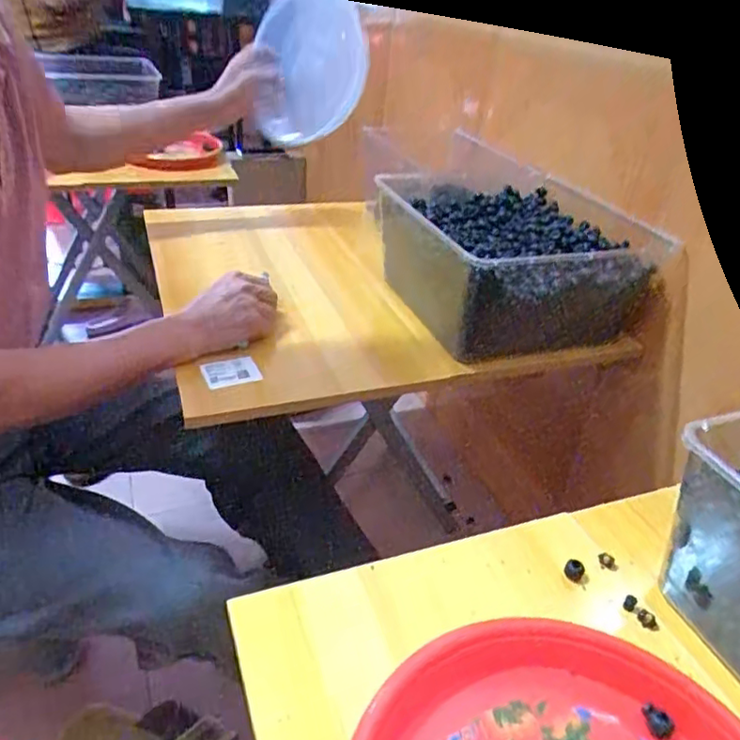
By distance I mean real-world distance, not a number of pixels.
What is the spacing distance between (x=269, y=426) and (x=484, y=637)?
0.52 meters

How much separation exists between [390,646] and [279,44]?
1.05 metres

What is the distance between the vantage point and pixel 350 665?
456 millimetres

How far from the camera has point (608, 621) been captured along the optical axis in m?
0.46

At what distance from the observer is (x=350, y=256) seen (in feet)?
3.97

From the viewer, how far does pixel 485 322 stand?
0.73m

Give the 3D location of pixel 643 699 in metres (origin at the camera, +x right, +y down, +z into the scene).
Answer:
(0.175, 0.210, 0.385)

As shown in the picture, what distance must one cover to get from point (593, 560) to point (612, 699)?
117 millimetres

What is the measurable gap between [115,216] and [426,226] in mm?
1160

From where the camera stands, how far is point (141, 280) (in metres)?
1.83

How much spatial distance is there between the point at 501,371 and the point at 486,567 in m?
0.36

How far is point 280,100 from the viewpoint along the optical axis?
1270mm

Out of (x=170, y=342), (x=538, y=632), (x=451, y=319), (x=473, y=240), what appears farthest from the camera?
(x=473, y=240)

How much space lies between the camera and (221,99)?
1037 mm

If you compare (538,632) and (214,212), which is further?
(214,212)

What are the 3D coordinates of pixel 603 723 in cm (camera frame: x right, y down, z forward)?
(14.7, 22.3, 38.0)

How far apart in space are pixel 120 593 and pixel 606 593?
19.03 inches

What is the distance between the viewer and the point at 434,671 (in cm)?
38.2

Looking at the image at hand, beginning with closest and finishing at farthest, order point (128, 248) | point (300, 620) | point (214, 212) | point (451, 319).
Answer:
point (300, 620) → point (451, 319) → point (214, 212) → point (128, 248)

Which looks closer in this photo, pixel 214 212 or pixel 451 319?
pixel 451 319

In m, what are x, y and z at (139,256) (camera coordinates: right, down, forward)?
(-0.670, -0.329, 1.753)

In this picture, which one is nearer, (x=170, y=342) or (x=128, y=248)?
(x=170, y=342)

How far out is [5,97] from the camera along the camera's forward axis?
57.3 centimetres
